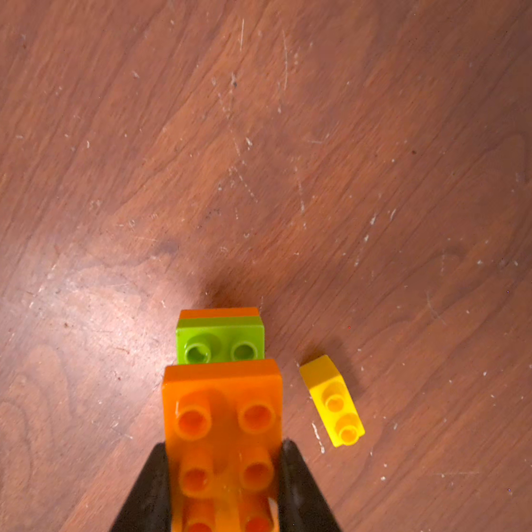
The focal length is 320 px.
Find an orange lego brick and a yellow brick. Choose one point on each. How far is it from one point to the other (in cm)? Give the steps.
Orange lego brick: at (223, 399), depth ≈ 8.6 cm
Yellow brick: at (321, 376), depth ≈ 14.6 cm
Gap in the image plane ≈ 4.5 cm
Depth gap = 14.6 - 8.6 = 6.0 cm
Straight-line distance = √(gap in the image plane² + depth gap²) = √(4.5² + 6.0²) = 7.5 cm
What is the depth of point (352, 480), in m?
0.176
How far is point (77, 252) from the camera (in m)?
0.145
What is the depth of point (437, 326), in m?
0.158
